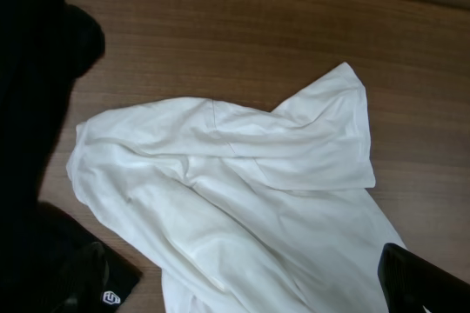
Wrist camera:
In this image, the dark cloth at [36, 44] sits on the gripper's left.
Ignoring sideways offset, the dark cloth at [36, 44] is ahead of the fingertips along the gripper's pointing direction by 0.245 m.
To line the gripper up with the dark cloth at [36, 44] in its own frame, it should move 0.219 m left and 0.049 m up.
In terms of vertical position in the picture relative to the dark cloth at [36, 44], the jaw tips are further down.
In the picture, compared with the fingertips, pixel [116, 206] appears higher.
